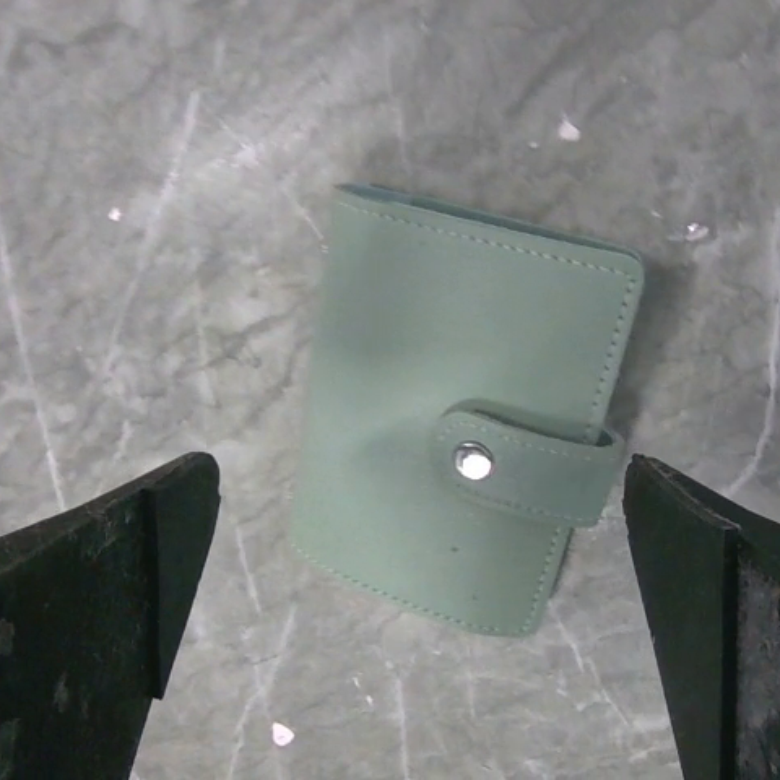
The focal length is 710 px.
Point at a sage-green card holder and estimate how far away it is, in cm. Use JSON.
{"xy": [460, 450], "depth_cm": 16.8}
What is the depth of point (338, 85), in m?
0.173
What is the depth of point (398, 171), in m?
0.174
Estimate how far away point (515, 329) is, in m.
0.159
